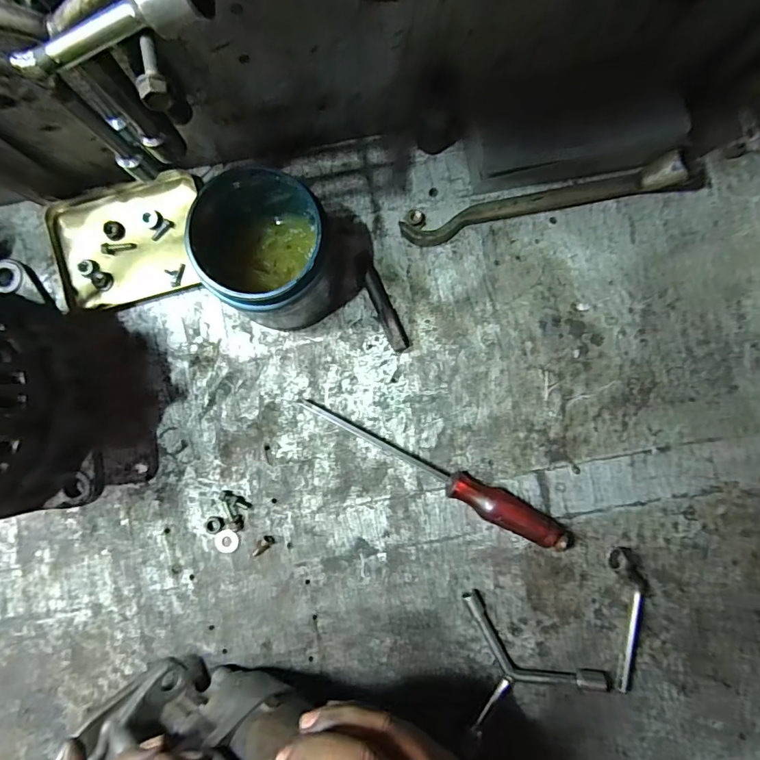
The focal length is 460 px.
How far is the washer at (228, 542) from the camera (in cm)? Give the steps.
Opposite edges: (213, 541), (240, 541)
True size across the view ≈ 2.2 cm
Apparent size = 240 - 213 = 27 px
Distance from the camera = focal length × true size / apparent size = 460 × 2.2 / 27 = 37.5 cm
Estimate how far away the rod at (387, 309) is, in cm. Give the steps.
Opposite edges: (366, 268), (403, 351)
True size across the view ≈ 7.5 cm
Apparent size = √((403 - 366)² + (351 - 268)²) = 91 px
Distance from the camera = focal length × true size / apparent size = 460 × 7.5 / 91 = 37.9 cm
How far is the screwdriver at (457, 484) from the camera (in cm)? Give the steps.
Opposite edges: (302, 406), (570, 533)
True size across the view ≈ 23.5 cm
Apparent size = √((570 - 302)² + (533 - 406)²) = 297 px
Distance from the camera = focal length × true size / apparent size = 460 × 23.5 / 297 = 36.4 cm
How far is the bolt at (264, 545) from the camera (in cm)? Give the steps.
Opposite edges: (252, 554), (274, 537)
True size across the view ≈ 2.3 cm
Apparent size = √((274 - 252)² + (554 - 537)²) = 28 px
Distance from the camera = focal length × true size / apparent size = 460 × 2.3 / 28 = 37.8 cm
